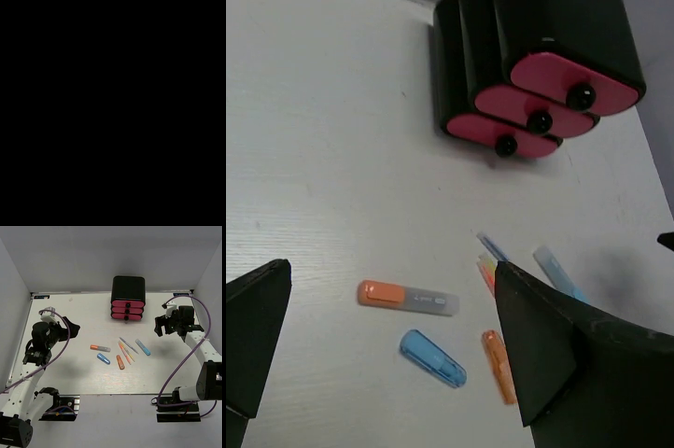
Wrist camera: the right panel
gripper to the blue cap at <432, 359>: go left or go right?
right
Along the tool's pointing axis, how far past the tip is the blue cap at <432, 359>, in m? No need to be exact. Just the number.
0.05
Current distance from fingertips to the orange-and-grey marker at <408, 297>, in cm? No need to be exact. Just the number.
25
